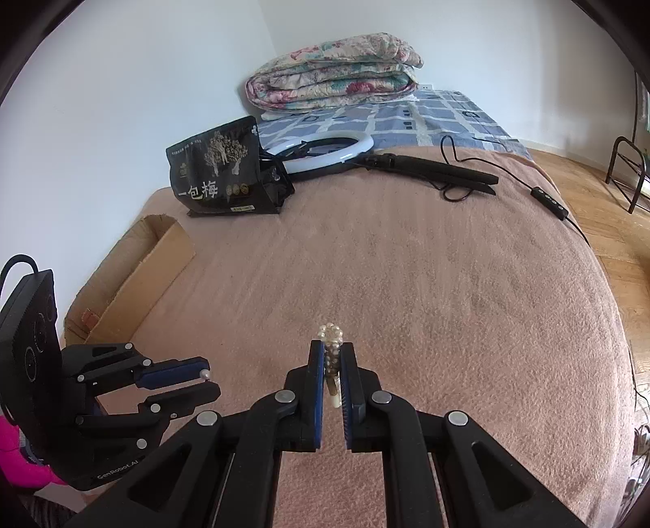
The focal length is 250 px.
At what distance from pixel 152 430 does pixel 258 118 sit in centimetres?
129.8

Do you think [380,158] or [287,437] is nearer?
[287,437]

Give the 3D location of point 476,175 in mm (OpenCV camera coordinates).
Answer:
(214, -130, 293)

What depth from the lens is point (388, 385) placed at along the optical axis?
16.5cm

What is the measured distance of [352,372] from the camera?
93mm

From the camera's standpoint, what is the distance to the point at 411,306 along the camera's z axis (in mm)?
206

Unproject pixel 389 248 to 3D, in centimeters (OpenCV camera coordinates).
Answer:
(6.9, -1.7, 26.3)

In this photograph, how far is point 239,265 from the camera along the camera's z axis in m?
0.301

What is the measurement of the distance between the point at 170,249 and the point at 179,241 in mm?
20

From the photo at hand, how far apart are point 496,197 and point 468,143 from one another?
25.0 cm

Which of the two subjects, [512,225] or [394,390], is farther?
[512,225]

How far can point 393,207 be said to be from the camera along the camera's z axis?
313mm

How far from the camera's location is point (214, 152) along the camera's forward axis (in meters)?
0.340

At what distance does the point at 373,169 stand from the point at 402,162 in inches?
2.27

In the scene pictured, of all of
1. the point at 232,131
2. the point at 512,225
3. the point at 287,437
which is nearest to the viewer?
the point at 287,437

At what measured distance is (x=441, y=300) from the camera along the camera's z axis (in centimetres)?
20.3

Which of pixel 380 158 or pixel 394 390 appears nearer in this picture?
pixel 394 390

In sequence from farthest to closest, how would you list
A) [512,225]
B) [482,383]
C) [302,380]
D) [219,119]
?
1. [219,119]
2. [512,225]
3. [482,383]
4. [302,380]

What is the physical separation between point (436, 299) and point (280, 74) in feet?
3.565

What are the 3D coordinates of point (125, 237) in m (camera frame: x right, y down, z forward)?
(-0.373, -0.058, 0.359)

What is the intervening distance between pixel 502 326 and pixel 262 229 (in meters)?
0.313

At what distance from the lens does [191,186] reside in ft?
1.281

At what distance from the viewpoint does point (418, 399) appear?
0.496ft
